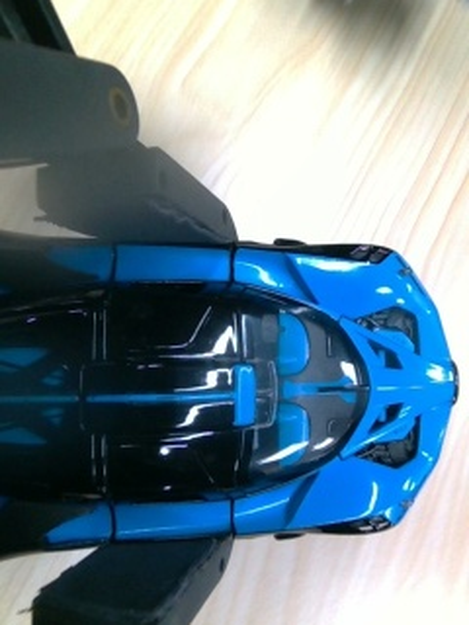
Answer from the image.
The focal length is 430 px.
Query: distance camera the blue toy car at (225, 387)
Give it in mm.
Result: Approximately 77 mm.
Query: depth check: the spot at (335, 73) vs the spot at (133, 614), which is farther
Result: The spot at (335, 73).
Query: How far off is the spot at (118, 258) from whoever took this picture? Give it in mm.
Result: Approximately 78 mm.
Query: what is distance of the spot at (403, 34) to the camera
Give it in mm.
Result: Approximately 227 mm.
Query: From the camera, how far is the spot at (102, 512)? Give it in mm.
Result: Approximately 73 mm.
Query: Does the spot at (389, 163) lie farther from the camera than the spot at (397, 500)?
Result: Yes.
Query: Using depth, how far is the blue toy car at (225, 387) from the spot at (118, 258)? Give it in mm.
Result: Approximately 30 mm.
